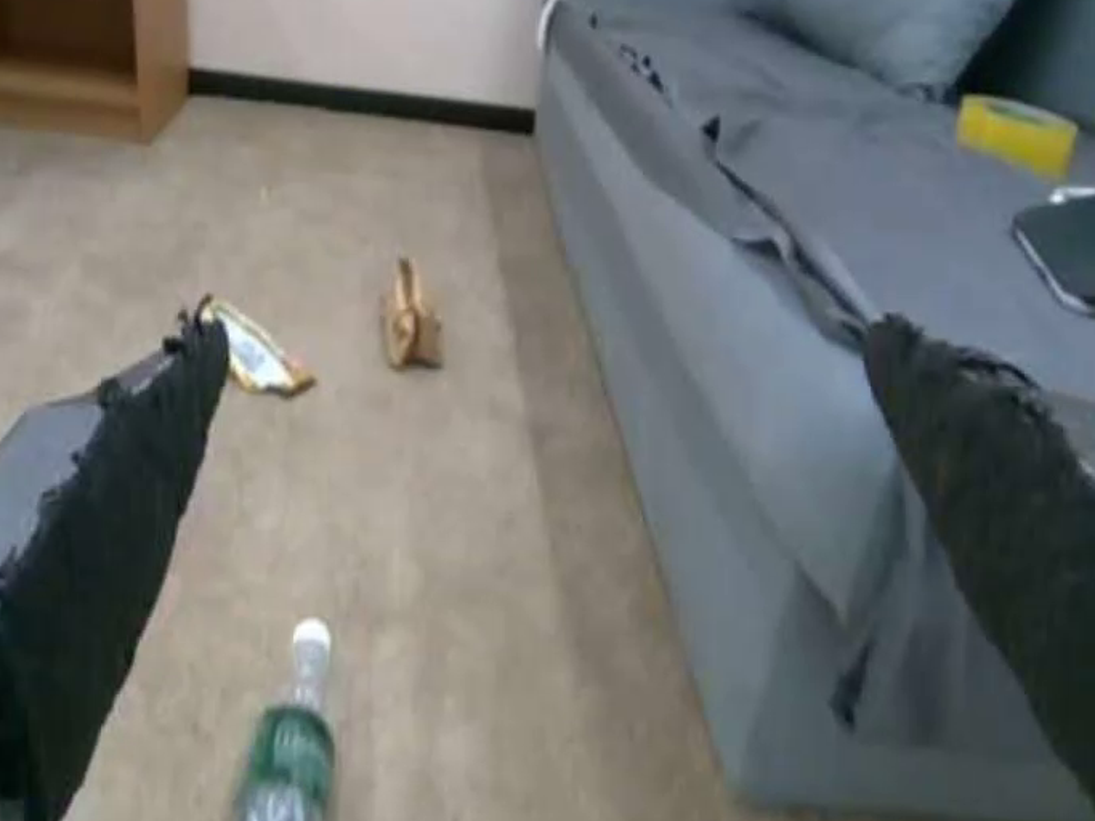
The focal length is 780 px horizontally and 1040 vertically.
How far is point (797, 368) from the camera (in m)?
0.521
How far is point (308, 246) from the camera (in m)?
1.289
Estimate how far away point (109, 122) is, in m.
1.543
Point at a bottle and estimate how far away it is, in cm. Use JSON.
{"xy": [284, 764], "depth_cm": 52.0}
